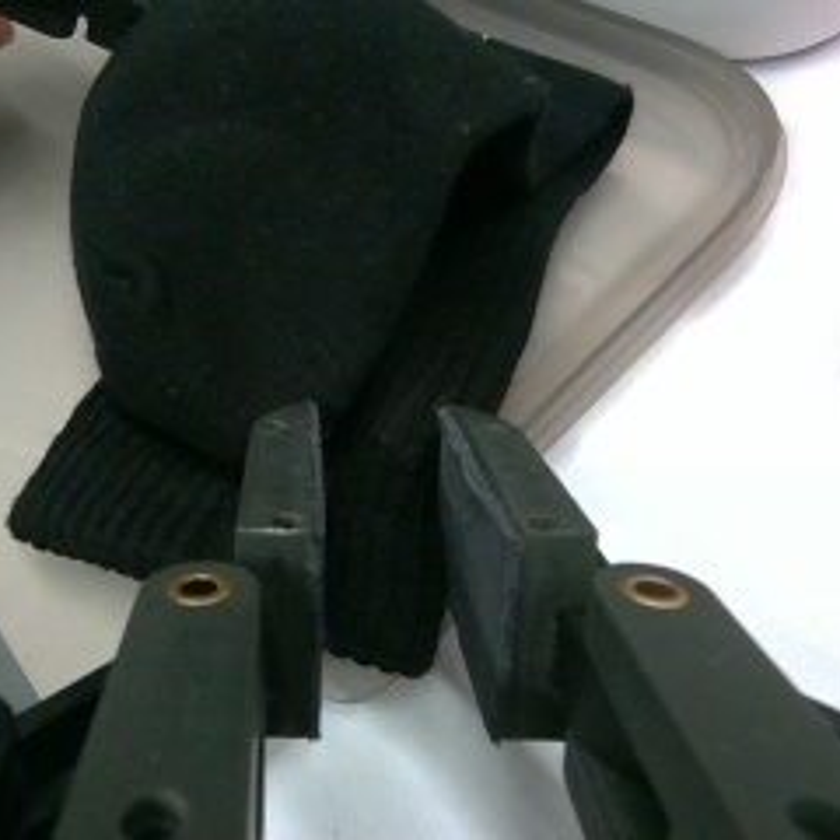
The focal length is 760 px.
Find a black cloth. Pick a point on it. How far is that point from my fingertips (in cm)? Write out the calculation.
Where the fingertips would meet: pixel (373, 464), depth ≈ 11.2 cm
Black cloth: pixel (337, 162), depth ≈ 10.5 cm
Forward = object depth - fingertip depth = 10.5 - 11.2 = -0.7 cm
Right of the fingertips ≈ -0.5 cm
Down from the fingertips ≈ -4.2 cm
Straight-line distance = sqrt(forward^2 + right^2 + down^2) = sqrt((-0.7)^2 + (-0.5)^2 + (-4.2)^2) = 4.3 cm
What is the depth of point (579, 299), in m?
0.134
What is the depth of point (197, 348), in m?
0.109
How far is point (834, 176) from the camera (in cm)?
13.9
